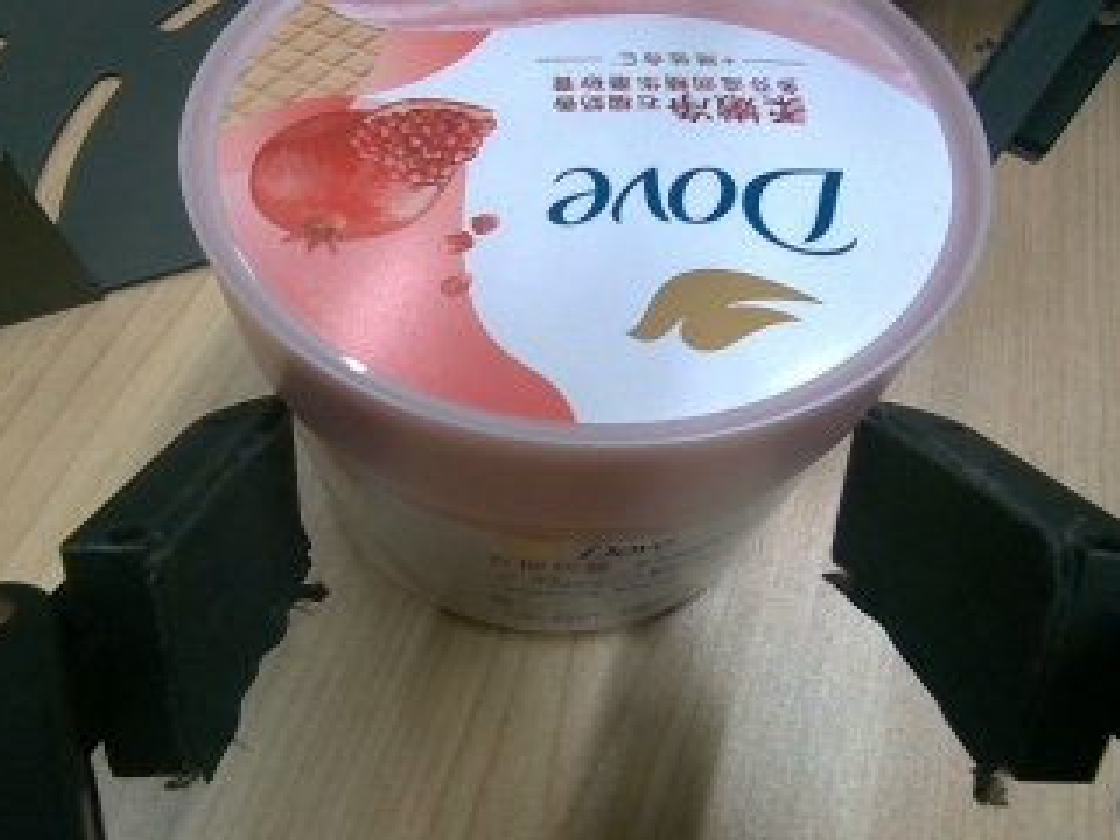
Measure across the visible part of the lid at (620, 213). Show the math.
True size ≈ 7.7 cm
Edge pixels: (225, 213), (985, 213)
Size in pixels = 985 - 225 = 760 px
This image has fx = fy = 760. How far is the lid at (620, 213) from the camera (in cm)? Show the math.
Depth = focal length × true size / size in pixels = 760 × 7.7 / 760 = 7.7 cm
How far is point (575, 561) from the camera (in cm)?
8.8
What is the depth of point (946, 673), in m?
0.07
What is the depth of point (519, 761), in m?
0.12
